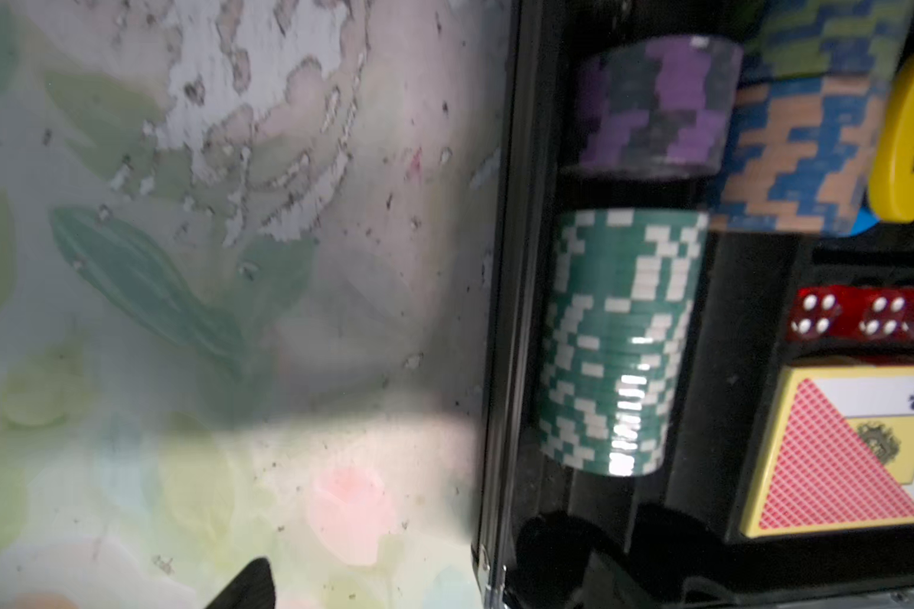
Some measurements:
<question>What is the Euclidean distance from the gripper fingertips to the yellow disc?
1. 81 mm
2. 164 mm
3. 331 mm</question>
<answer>2.</answer>
